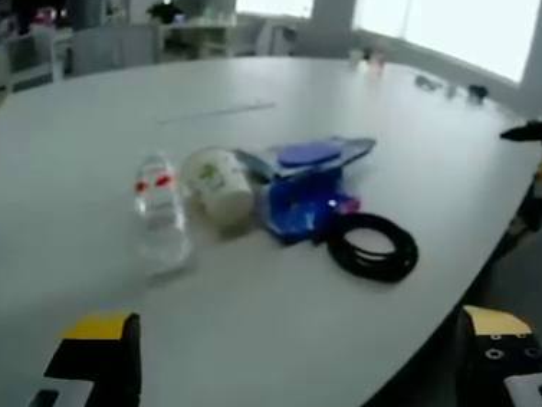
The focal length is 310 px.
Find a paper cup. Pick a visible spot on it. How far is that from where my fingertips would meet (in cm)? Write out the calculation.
Where the fingertips would meet: at (282, 304), depth ≈ 12.4 cm
Paper cup: at (213, 176), depth ≈ 32.7 cm
Ahead = object depth - fingertip depth = 32.7 - 12.4 = 20.3 cm
Right of the fingertips ≈ -8.0 cm
Down from the fingertips ≈ -6.2 cm
Distance = √(ahead² + right² + down²) = √(20.3² + (-8.0)² + (-6.2)²) = 22.7 cm
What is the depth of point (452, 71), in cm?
216.9
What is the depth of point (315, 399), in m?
0.189
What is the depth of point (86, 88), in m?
0.736
